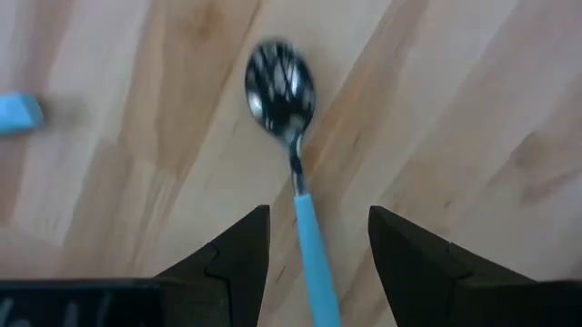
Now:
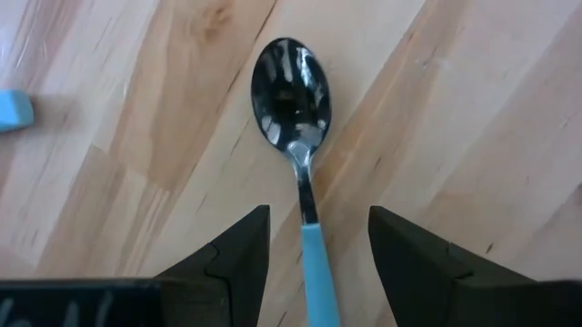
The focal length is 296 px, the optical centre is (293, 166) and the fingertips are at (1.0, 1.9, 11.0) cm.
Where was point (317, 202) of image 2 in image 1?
[306, 177]
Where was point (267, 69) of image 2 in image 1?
[259, 68]
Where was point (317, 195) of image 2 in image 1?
[307, 171]
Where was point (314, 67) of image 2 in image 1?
[298, 65]
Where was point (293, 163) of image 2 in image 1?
[285, 147]
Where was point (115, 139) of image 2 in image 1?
[121, 132]
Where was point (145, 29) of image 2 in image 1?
[140, 31]
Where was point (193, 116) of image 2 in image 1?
[192, 107]
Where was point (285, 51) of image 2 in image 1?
[274, 51]
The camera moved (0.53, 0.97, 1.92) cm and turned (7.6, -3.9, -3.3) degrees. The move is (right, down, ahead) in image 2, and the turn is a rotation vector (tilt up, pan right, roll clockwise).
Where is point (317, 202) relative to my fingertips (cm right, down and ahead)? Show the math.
Same point in image 1: (306, 177)
Lens distortion: small
With the camera's turn undone = (306, 177) rotated by (-7.6, 3.9, 3.3) degrees = (325, 218)
Shift in y = 218 − 202 = 16 px
Pixels from centre = 218 − 166 = 52 px
Depth = (focal length × move down − pixels from centre × move ahead) / shift = (296 × 0.97 − 52 × 1.92) / 16 = (287.12 − 99.84) / 16 = 187.28 / 16 = 11.7 cm
Right of the camera = (x − centre x) × depth / focal length = (317 − 293) × 11.7 / 296 = 0.9 cm
Down from the camera = (y − centre y) × depth / focal length = (202 − 166) × 11.7 / 296 = 1.4 cm
From the fingertips = (right, down, depth) − fingertips = (0.9, 1.4, 11.7) − (1.0, 1.9, 11.0) = (-0.1, -0.5, 0.7) cm
Between the fingers? maybe
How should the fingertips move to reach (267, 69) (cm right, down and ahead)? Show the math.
Same point in image 1: (259, 68)
Lens distortion: small
With the camera's turn undone = (259, 68) rotated by (-7.6, 3.9, 3.3) degrees = (284, 109)
Shift in y = 109 − 69 = 40 px
Pixels from centre = 109 − 166 = -57 px
Depth = (focal length × move down − pixels from centre × move ahead) / shift = (296 × 0.97 − (-57) × 1.92) / 40 = (287.12 − (-109.44)) / 40 = 396.56 / 40 = 9.9 cm
Right of the camera = (x − centre x) × depth / focal length = (267 − 293) × 9.9 / 296 = -0.9 cm
Down from the camera = (y − centre y) × depth / focal length = (69 − 166) × 9.9 / 296 = -3.2 cm
From the fingertips = (right, down, depth) − fingertips = (-0.9, -3.2, 9.9) − (1.0, 1.9, 11.0) = (-1.9, -5.1, -1.1) cm
Between the fingers? no
